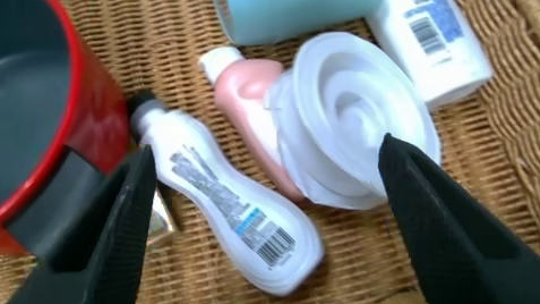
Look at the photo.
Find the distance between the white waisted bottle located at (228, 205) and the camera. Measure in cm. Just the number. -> 20.3
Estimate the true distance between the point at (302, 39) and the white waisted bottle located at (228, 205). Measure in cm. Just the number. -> 14.1
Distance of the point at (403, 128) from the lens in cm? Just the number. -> 22.3
